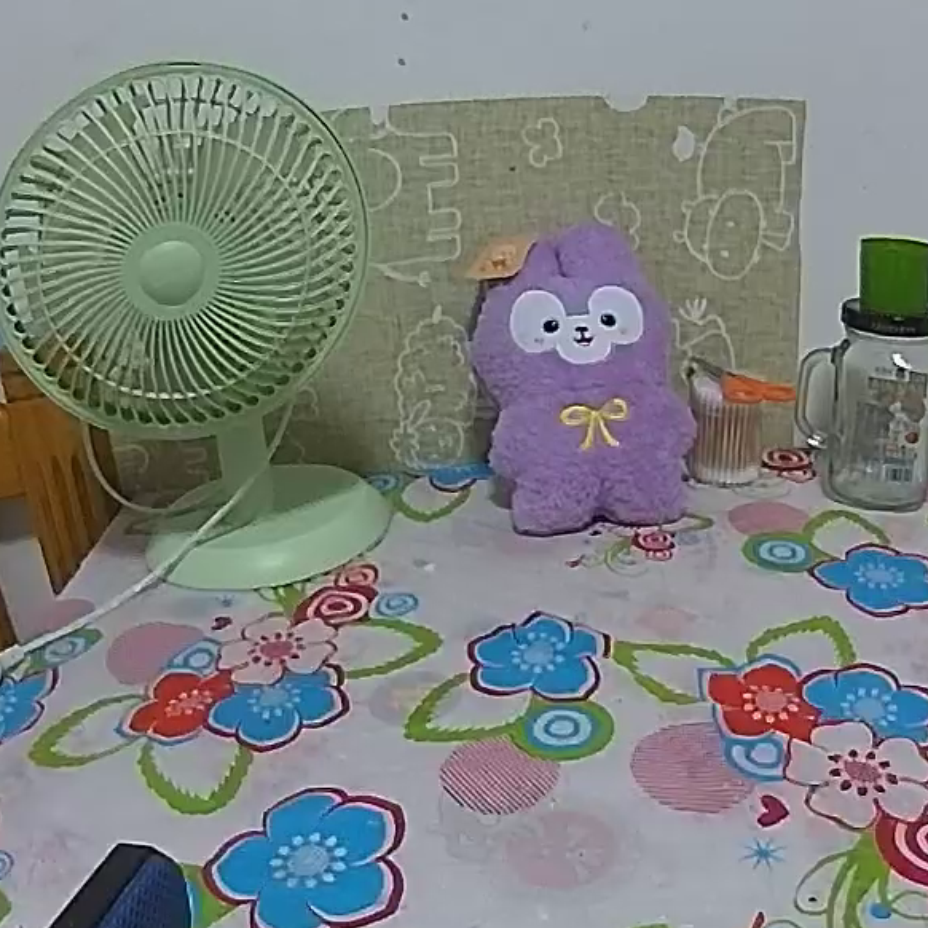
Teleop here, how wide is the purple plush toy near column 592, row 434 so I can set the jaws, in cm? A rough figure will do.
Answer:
Approximately 12 cm
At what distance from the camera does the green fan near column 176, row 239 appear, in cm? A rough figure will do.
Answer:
Approximately 46 cm
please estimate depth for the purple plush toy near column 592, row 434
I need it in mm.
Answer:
Approximately 641 mm
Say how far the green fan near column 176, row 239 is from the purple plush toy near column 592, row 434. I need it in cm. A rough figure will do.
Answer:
Approximately 29 cm
